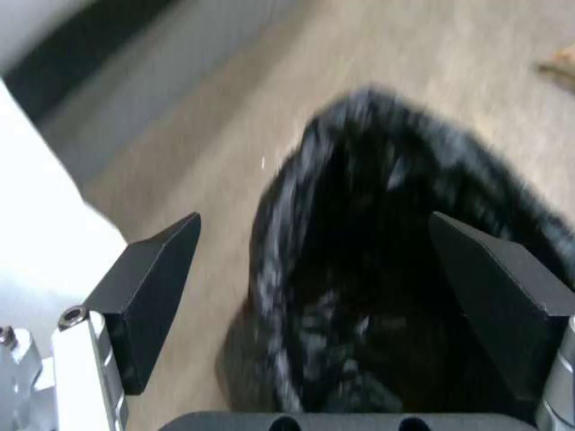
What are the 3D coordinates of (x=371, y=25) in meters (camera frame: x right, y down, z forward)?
(0.213, -0.376, 0.756)

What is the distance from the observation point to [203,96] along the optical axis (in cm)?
57.9

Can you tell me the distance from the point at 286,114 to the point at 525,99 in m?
0.650

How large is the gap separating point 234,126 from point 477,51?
0.697 metres

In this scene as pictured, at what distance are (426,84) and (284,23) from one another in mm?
361

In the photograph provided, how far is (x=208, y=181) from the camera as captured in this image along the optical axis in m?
0.515

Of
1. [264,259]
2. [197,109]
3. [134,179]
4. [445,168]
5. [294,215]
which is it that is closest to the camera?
[264,259]

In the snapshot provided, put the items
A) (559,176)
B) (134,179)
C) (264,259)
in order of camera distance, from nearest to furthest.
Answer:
(264,259), (134,179), (559,176)

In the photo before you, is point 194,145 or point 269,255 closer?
point 269,255

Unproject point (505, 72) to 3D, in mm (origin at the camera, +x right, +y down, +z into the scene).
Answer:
(590, -300, 789)

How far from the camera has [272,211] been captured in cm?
20.6

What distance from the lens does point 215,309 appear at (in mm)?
440

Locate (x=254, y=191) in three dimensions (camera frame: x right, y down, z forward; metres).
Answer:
(-0.060, -0.037, 0.524)

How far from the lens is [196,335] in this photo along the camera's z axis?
1.386 feet

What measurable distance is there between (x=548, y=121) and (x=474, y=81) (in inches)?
8.02

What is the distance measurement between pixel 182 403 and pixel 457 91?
0.774m

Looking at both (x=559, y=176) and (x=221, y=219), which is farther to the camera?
(x=559, y=176)

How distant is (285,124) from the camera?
1.935ft

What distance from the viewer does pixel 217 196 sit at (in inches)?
19.99

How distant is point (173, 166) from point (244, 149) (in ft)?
0.413

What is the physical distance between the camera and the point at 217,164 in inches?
20.85

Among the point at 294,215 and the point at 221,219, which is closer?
the point at 294,215

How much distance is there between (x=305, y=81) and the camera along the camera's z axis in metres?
0.642
